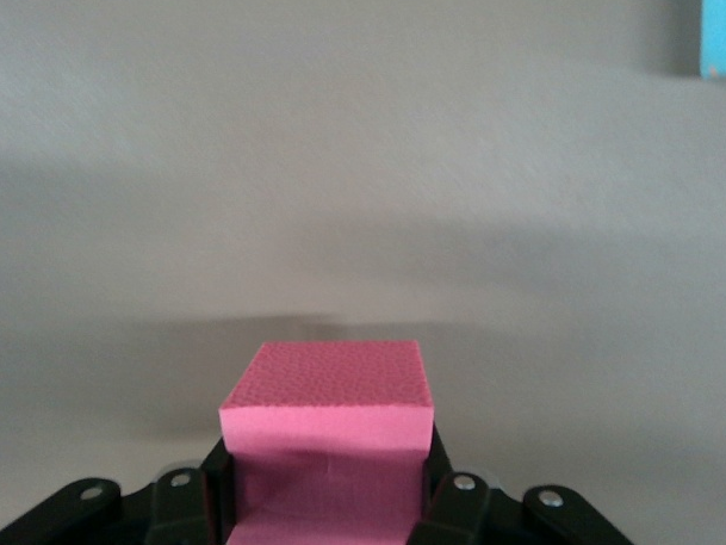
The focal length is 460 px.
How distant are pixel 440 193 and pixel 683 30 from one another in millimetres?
147

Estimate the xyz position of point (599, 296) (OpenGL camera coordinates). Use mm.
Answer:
(129, -13, -251)

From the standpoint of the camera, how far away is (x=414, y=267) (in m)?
0.230

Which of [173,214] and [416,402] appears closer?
[416,402]

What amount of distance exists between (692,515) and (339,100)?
336 mm

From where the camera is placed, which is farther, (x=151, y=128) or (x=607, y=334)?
(x=607, y=334)

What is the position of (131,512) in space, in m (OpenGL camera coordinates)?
(-0.055, -0.057, -0.107)

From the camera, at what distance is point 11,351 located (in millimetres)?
206

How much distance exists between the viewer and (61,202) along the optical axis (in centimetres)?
19.7

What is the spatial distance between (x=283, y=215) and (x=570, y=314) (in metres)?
0.162

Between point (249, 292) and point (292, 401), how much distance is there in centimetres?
10.3

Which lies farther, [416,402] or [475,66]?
[475,66]

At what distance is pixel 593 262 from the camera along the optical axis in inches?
9.70

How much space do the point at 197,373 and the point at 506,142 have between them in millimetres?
187

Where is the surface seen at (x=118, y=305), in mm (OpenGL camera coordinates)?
(-112, -15, -210)

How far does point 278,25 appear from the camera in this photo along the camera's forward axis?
0.198 metres

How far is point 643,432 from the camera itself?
27.5 cm

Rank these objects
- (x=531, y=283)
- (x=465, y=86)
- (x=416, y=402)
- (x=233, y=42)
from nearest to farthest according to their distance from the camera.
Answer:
(x=416, y=402), (x=233, y=42), (x=465, y=86), (x=531, y=283)

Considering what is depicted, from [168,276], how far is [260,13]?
121mm

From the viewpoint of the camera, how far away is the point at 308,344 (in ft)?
0.555

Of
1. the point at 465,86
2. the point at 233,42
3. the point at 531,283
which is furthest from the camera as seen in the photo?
the point at 531,283

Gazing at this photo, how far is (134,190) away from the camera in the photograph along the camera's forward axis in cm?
20.1

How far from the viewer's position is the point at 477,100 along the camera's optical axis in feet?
0.718
